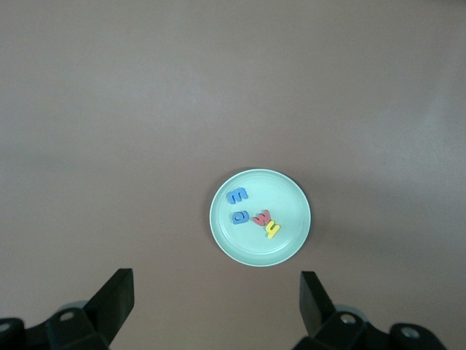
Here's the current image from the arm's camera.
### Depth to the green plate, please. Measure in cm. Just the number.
57.2

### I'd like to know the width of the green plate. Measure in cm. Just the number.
19.9

